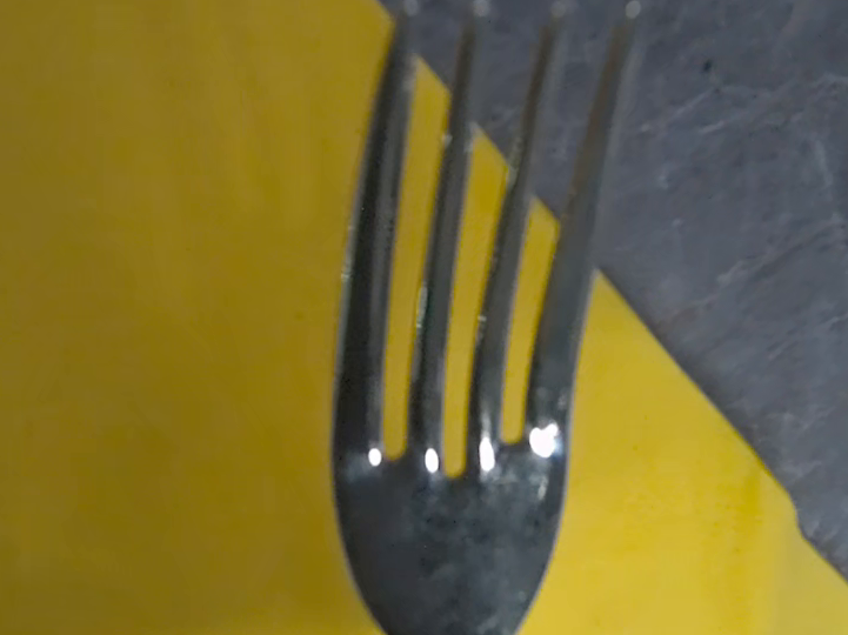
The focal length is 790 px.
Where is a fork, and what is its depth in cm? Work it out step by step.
Location: (447, 530)
Edge pixels: (338, 518), (551, 548)
Size in the image = √((551 - 338)² + (548 - 518)²) = 215 px
Real size ≈ 2.3 cm
Depth = focal length × real size / size in the image = 790 × 2.3 / 215 = 8.5 cm
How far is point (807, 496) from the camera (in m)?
0.142
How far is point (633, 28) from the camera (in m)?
0.098
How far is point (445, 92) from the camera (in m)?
0.093
